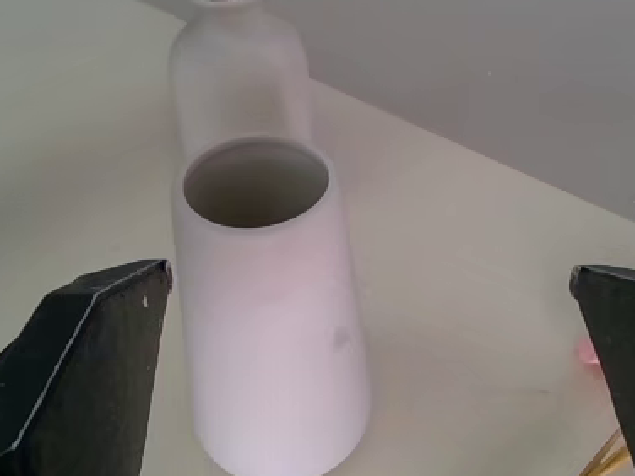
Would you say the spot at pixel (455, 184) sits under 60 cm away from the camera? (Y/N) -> Y
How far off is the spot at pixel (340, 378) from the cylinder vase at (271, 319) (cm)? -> about 4.7 cm
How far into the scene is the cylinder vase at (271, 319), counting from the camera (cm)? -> about 22.1 cm
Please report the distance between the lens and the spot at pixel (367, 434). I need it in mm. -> about 299 mm
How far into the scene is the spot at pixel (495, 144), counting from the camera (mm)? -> about 456 mm
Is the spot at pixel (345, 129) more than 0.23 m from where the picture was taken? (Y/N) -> Y
